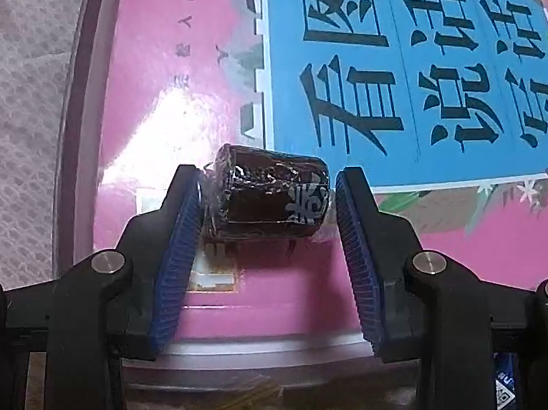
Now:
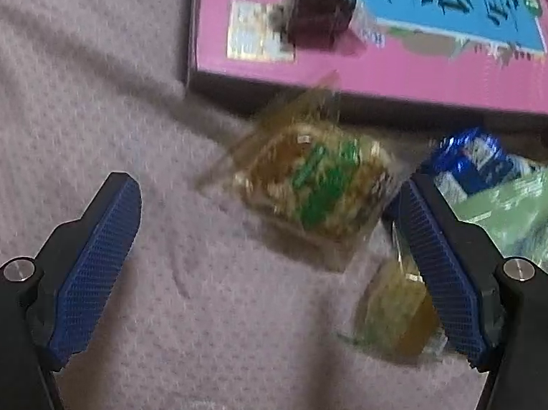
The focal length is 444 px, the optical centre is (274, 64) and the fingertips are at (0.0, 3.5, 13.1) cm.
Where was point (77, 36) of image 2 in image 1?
out of view
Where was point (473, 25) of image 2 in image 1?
[504, 158]
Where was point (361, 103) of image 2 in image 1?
[324, 380]
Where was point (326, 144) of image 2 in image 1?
out of view
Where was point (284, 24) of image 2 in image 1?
[216, 234]
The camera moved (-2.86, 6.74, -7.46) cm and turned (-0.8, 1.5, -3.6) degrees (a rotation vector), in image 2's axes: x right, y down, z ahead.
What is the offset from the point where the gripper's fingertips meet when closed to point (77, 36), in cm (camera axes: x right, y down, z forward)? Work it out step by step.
Same point in image 1: out of view, so can't triangulate
Depth by eye ≈ 16.1 cm
Right of the camera ≈ -7.7 cm
Down from the camera ≈ -1.1 cm
Offset = (right, down, depth) − fingertips = (-7.7, -1.1, 16.1) − (0.0, 3.5, 13.1) = (-7.7, -4.6, 3.0) cm
If I closed now, would that point be between the fingertips? no
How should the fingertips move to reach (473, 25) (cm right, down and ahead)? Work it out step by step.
Same point in image 1: (504, 158)
Lens distortion: too large to triangulate
Depth by eye ≈ 24.6 cm
Right of the camera ≈ 11.9 cm
Down from the camera ≈ -2.4 cm
Offset = (right, down, depth) − fingertips = (11.9, -2.4, 24.6) − (0.0, 3.5, 13.1) = (11.9, -5.9, 11.5) cm
If I closed now, would that point be between the fingertips? no
